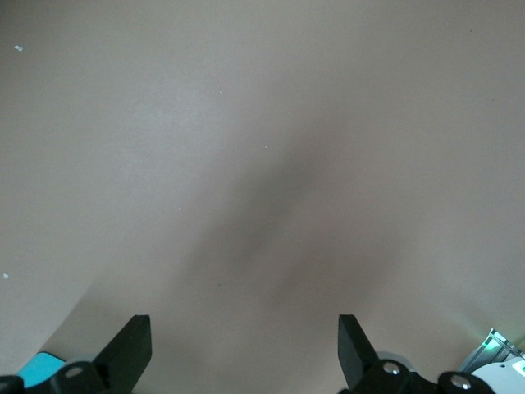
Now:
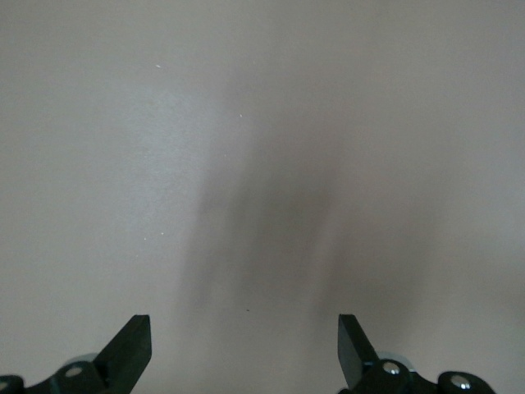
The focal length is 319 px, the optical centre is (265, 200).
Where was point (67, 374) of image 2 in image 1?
on the gripper
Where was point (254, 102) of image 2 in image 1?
[278, 140]
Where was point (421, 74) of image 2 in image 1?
[402, 162]
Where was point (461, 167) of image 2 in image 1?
[406, 237]
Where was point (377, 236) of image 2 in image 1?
[329, 265]
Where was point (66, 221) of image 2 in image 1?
[115, 176]
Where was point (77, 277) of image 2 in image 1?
[108, 218]
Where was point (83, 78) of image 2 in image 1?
[165, 82]
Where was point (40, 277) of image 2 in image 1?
[83, 209]
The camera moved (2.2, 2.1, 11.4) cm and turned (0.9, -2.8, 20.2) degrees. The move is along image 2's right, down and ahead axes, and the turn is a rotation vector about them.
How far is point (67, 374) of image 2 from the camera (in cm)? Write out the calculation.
In image 1: it moves with the camera, so can't triangulate
Estimated depth ~ 10.1 cm
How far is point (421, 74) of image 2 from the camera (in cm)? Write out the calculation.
In image 1: (402, 162)
Lens distortion: small
With the camera's turn undone = (402, 162) rotated by (-0.9, 2.8, -20.2) degrees = (399, 118)
Disparity in y = 118 - 74 = 44 px
Pixels from centre = 118 - 200 = -82 px
Depth = (focal length * move down - pixels from centre * move ahead) / disparity = (319 * 2.1 - (-82) * 11.4) / 44 = (669.9 - (-934.8)) / 44 = 1604.7 / 44 = 36.5 cm
